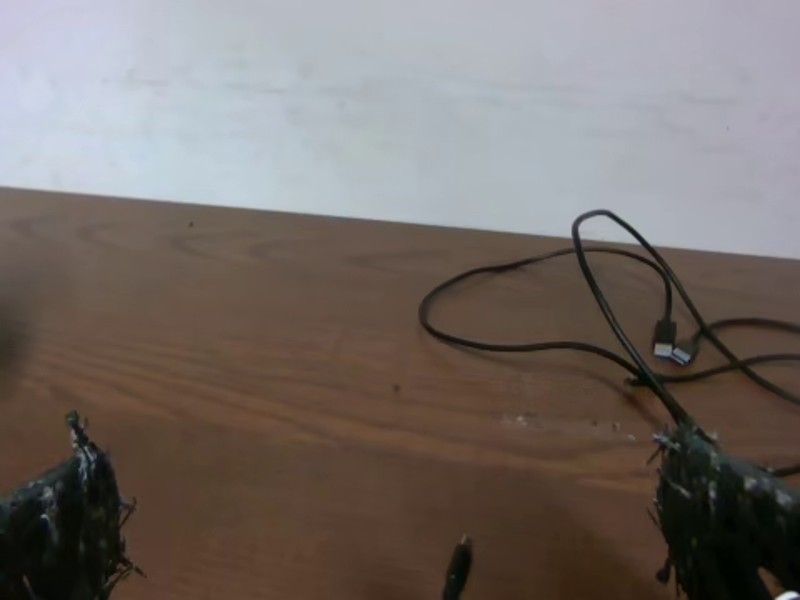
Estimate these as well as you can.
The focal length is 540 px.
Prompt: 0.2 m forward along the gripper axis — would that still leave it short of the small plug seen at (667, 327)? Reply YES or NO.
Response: YES

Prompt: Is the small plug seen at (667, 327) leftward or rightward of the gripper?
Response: right

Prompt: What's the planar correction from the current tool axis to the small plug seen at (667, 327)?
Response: right: 0.236 m, down: 0.136 m

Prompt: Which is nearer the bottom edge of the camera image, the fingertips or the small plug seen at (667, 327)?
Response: the fingertips

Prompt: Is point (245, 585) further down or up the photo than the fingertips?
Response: down

